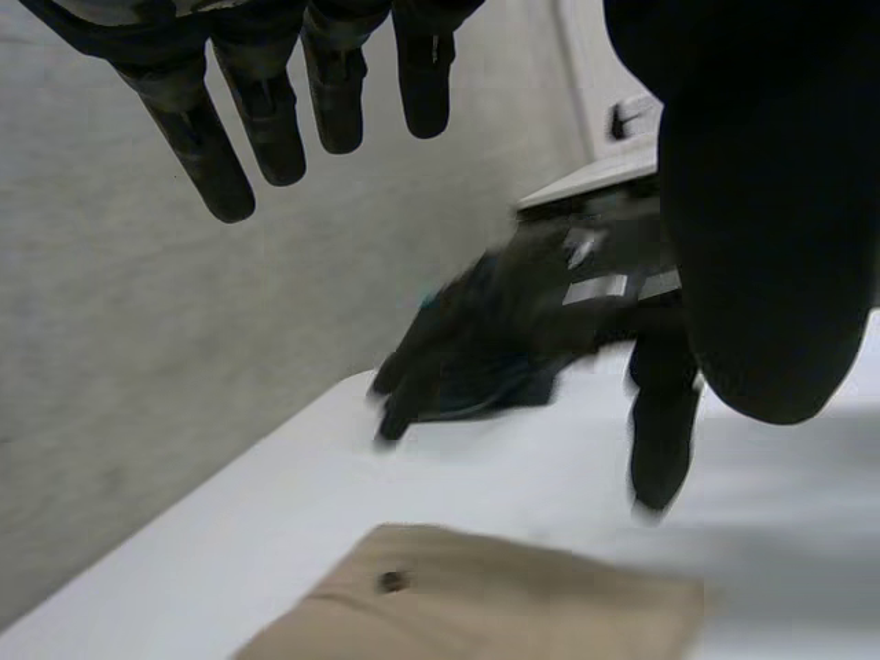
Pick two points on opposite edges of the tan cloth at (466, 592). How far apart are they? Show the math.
Physical span: about 27.1 cm
Edge pixels: (312, 592), (703, 592)
Apparent span = 703 - 312 = 391 px
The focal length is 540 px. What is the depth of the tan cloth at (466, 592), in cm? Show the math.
Depth = focal length * physical span / apparent span = 540 * 27.1 / 391 = 37.4 cm
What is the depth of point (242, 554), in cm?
51.5
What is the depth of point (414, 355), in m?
0.251
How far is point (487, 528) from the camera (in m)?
0.439
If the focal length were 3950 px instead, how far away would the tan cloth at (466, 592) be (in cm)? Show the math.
Depth = focal length * physical span / apparent span = 3950 * 27.1 / 391 = 273.8 cm
